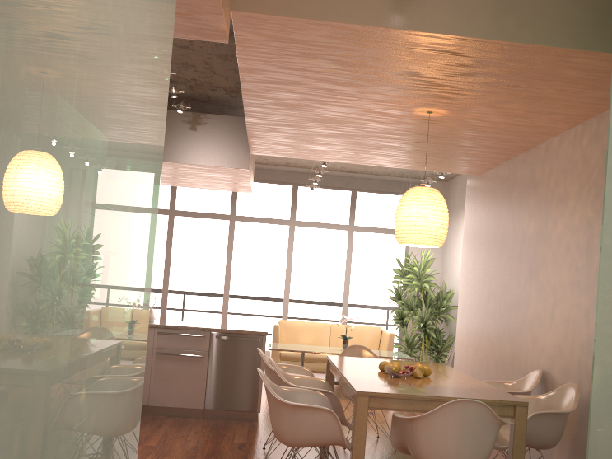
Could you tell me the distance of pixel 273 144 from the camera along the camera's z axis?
744 cm

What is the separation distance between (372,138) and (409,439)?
3361 mm

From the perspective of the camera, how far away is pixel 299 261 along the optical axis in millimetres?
12464

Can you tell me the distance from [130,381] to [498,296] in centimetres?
587

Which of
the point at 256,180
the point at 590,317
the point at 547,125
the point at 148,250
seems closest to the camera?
the point at 148,250

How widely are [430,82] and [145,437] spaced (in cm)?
376

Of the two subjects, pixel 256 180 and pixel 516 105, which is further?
pixel 256 180

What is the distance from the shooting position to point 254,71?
4.93 meters

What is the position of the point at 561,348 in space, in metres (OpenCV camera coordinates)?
(1.96, 0.92, 5.47)

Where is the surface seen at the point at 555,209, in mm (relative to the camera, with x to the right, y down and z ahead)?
(2034, -161, 5858)

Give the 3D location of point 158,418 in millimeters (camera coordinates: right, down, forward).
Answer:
(-1431, 1833, 7044)

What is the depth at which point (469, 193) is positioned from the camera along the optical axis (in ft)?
28.0

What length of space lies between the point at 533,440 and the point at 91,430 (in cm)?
397

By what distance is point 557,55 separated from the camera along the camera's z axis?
4.08m

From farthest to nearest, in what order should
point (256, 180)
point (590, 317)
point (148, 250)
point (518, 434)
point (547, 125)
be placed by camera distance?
point (256, 180) → point (547, 125) → point (590, 317) → point (518, 434) → point (148, 250)

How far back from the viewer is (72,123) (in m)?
1.08

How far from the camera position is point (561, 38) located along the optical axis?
3.96m

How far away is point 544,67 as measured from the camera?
4299mm

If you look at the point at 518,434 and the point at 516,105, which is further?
the point at 516,105

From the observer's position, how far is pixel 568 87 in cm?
465

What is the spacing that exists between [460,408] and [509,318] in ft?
10.2

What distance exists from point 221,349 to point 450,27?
433 cm

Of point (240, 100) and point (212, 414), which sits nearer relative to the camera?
point (212, 414)
